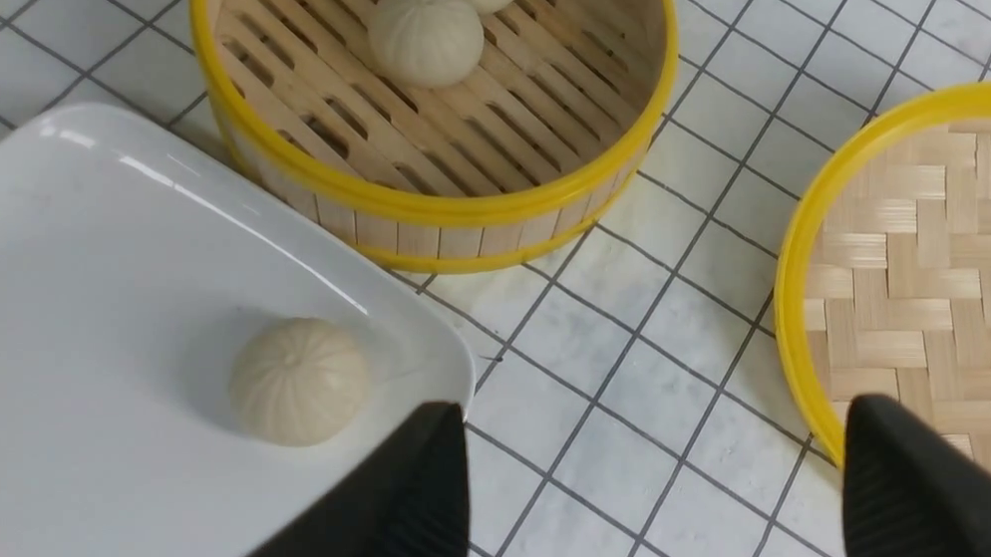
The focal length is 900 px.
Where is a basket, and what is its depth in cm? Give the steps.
Position in the image: (458, 176)
Edges: (200, 64), (675, 64)
Size in pixels = 675 - 200 = 475 px
Physical size: about 20.8 cm
Depth = focal length * physical size / size in pixels = 900 * 20.8 / 475 = 39.4 cm
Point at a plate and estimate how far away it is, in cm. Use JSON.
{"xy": [139, 258], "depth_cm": 39.6}
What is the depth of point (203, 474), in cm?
36.4
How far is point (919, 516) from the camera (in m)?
0.092
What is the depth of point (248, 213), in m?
0.406
